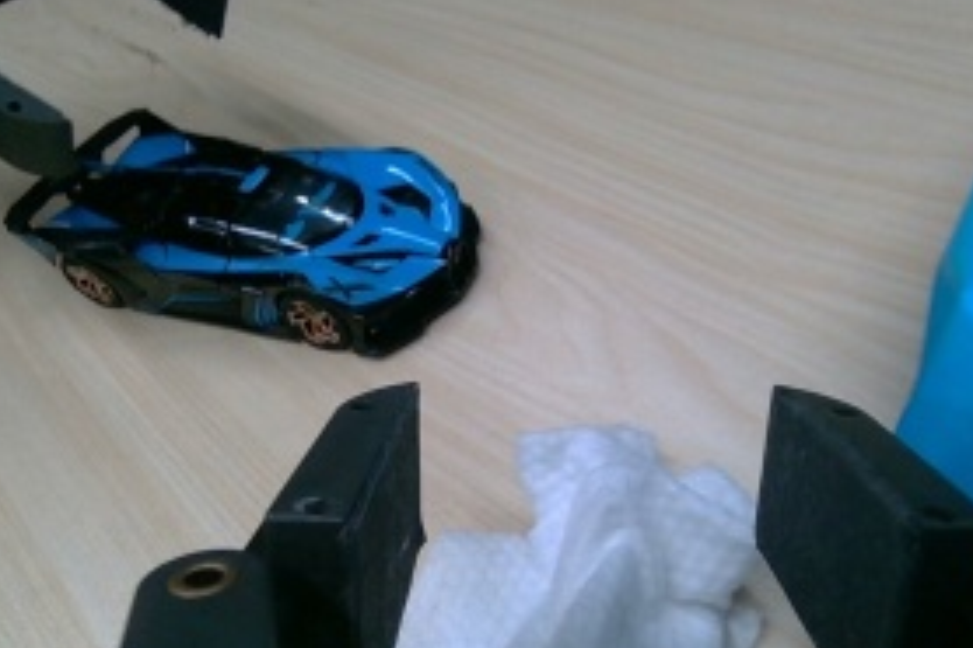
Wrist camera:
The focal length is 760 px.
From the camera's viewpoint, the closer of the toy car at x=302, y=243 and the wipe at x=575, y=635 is the wipe.
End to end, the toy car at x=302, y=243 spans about 15.4 cm.
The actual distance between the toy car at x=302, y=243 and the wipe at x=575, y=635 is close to 14.5 cm.
